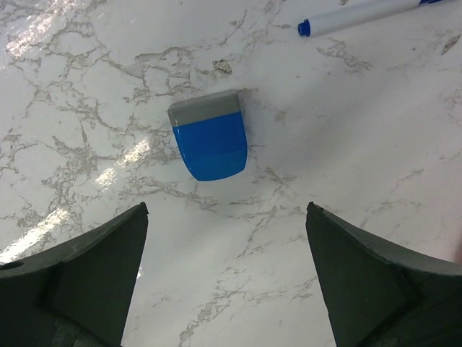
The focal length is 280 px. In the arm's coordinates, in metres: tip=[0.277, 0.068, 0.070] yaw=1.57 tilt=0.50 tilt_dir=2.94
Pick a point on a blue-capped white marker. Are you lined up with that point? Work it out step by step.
Blue-capped white marker: pixel (355, 14)
Going straight down, the gripper lands at: (219, 182)
Error right in the picture ≈ 0.086 m
Error up in the picture ≈ 0.101 m
Picture right, in the arm's axes = (cos(yaw), sin(yaw)) = (cos(1.57), sin(1.57)) = (0.001, 1.000)
Picture up, in the arm's axes = (-sin(yaw), cos(yaw)) = (-1.000, 0.001)
Move = error right × picture right + error up × picture up = 0.086 × (0.001, 1.000) + 0.101 × (-1.000, 0.001) = (-0.101, 0.086) m
Goal = tip + move = (0.277, 0.068) + (-0.101, 0.086) = (0.176, 0.154) m
Length of the move = √((-0.101)² + 0.086²) = 0.133 m
Lined up (within 0.02 m)? 0.133 ≥ 0.02, so no
